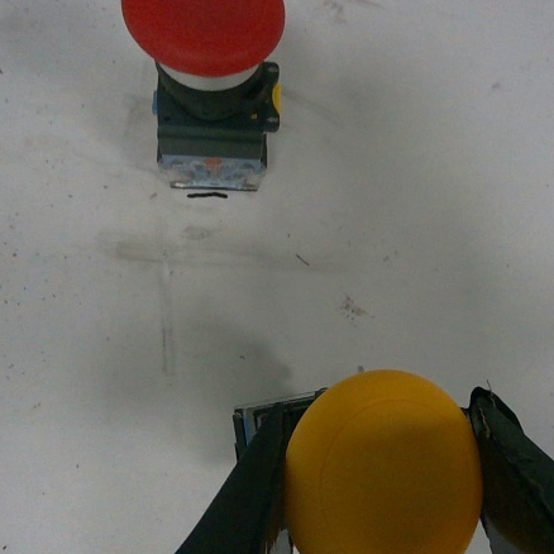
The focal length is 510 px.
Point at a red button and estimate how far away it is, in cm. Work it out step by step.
Position in the image: (197, 30)
Endpoints: (130, 32), (282, 32)
Apparent size = 282 − 130 = 152 px
Physical size ≈ 3.6 cm
Distance = focal length × physical size / apparent size = 510 × 3.6 / 152 = 12.1 cm
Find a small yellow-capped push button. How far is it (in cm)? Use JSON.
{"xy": [383, 486], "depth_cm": 8.1}
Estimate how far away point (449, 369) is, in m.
0.19
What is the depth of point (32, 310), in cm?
17.0
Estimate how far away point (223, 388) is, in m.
0.17
